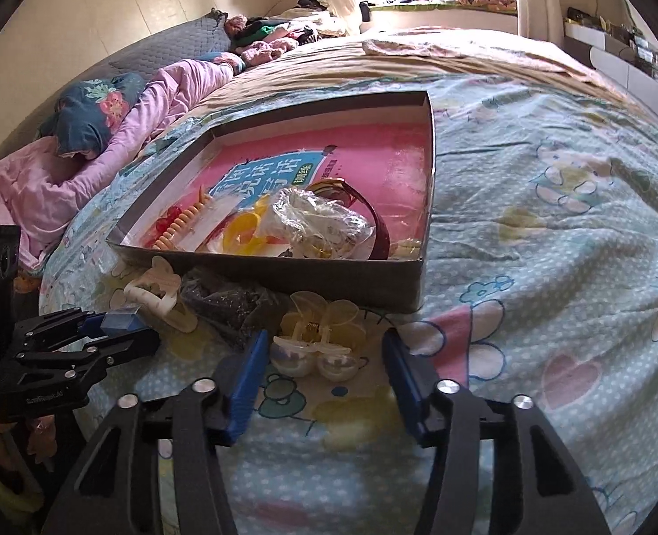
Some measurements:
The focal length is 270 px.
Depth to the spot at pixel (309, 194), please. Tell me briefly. It's roughly 15.6 cm from the lens.
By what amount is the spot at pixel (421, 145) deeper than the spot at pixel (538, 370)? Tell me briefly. 13.1 cm more distance.
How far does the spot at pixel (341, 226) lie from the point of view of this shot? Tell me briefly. That's 13.4 cm.
